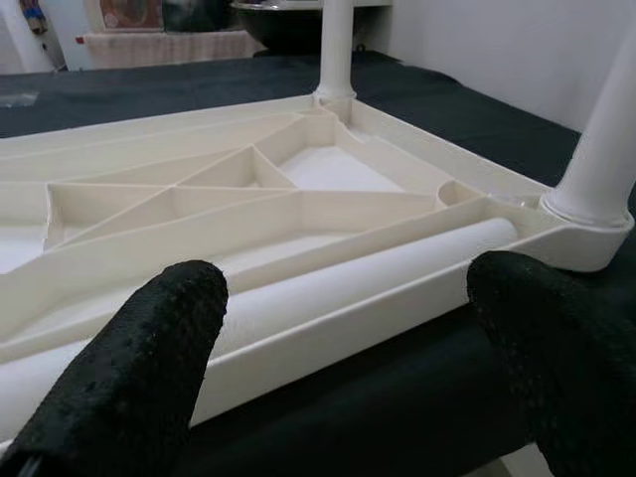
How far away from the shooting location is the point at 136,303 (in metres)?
0.075

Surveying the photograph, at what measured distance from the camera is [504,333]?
0.280 ft

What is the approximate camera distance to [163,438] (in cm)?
6.7

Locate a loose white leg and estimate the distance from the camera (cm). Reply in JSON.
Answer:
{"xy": [338, 282], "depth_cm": 20.5}

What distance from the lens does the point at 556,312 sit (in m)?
0.071

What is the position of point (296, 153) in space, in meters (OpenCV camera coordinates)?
(-0.025, -0.085, 0.411)

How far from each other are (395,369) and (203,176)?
210 millimetres

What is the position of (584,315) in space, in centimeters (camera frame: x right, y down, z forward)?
(4.4, 1.3, 6.8)

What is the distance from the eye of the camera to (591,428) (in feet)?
0.202

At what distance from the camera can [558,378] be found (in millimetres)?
69

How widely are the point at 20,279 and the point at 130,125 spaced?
23.8 cm

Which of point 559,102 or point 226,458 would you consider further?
point 559,102

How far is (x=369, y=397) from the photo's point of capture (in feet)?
0.631

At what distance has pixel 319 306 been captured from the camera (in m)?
0.196

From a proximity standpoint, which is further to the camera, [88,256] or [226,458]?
[88,256]

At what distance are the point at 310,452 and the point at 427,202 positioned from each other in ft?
0.581

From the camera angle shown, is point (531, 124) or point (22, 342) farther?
point (531, 124)

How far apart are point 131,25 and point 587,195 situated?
1.195 m
